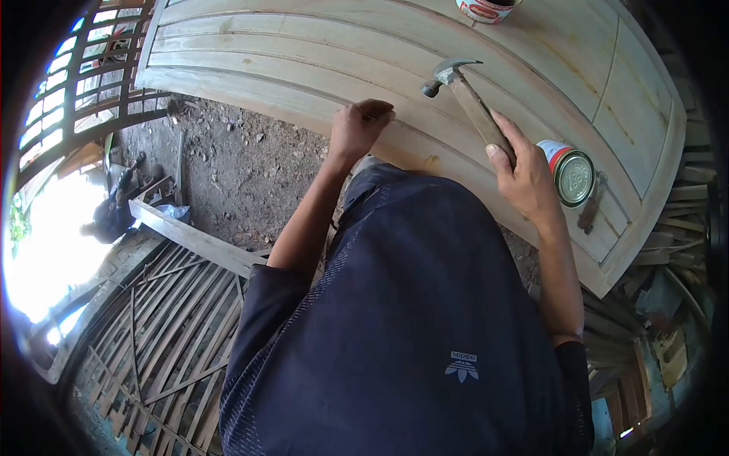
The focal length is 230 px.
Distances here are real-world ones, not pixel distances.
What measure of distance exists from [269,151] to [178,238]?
0.906m

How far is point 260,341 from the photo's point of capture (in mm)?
215

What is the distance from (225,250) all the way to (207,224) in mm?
927

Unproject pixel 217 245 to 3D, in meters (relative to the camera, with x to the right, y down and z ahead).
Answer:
(-0.900, 0.062, 1.182)

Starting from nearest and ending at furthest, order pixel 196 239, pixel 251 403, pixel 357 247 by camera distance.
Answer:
pixel 251 403 < pixel 357 247 < pixel 196 239

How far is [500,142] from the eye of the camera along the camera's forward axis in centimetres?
25.9

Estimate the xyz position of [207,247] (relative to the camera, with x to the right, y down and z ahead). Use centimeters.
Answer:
(-100.2, 7.7, 120.8)

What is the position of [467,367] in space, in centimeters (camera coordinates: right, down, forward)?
(7.8, 10.4, 15.0)

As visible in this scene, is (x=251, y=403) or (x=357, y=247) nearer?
(x=251, y=403)

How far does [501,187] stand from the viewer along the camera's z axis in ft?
0.840

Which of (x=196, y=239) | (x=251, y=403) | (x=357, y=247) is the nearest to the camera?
(x=251, y=403)

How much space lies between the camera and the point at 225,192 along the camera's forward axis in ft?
5.276

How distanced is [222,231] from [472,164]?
2.068 metres

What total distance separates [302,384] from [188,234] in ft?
5.089

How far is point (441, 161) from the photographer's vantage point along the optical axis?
42.6 cm

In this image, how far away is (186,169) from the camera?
1.556 m

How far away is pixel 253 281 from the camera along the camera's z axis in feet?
0.965

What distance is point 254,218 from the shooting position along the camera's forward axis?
5.435 ft

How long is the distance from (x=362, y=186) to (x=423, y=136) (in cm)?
16.0

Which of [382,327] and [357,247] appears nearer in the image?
[382,327]

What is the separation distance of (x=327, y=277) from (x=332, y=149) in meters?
0.213

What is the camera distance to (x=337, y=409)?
0.433 ft
